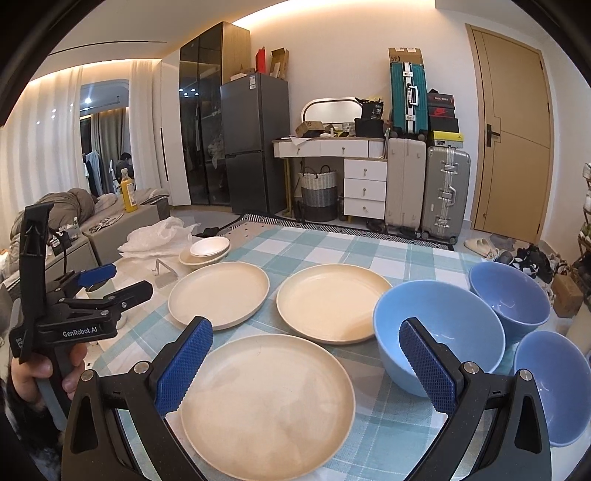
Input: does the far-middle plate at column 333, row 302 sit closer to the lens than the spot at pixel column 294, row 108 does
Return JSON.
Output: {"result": true}
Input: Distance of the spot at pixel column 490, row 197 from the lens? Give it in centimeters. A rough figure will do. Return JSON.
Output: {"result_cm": 178}
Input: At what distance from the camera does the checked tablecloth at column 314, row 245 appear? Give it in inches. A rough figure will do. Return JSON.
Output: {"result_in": 25}
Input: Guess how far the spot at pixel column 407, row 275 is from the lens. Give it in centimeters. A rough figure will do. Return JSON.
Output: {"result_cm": 48}
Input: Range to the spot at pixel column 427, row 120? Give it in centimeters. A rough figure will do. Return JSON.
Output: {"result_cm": 144}
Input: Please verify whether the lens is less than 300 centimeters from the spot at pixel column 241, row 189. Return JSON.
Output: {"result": true}
